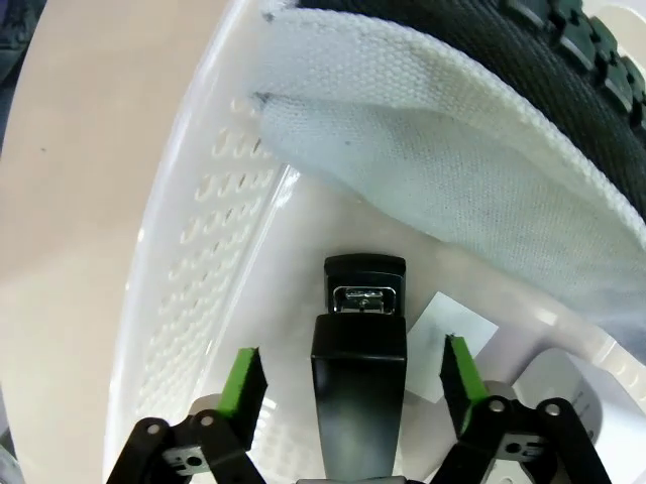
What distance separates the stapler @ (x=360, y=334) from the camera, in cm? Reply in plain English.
The stapler @ (x=360, y=334) sits 12.2 cm from the camera.
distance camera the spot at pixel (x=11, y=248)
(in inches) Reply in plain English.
The range from the camera to the spot at pixel (x=11, y=248) is 7.6 in.
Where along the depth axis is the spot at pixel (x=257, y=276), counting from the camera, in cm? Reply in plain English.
The distance between the lens and the spot at pixel (x=257, y=276) is 16.8 cm.
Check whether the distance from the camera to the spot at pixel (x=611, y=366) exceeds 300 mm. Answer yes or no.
No.
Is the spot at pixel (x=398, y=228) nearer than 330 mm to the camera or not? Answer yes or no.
Yes.
